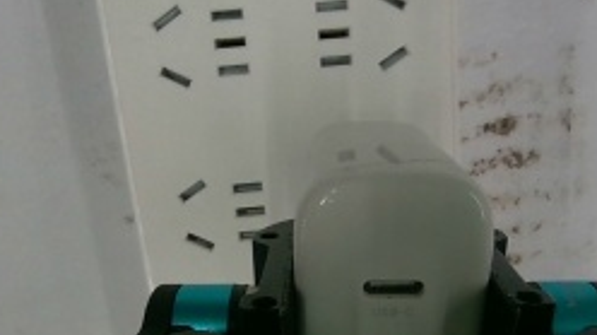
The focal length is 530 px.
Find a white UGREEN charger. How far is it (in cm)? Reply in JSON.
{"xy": [393, 218], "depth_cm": 7.7}
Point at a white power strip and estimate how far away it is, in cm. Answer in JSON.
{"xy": [275, 42], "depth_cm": 12.7}
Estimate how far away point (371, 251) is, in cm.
7.9
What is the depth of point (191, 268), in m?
0.14
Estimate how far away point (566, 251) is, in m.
0.18
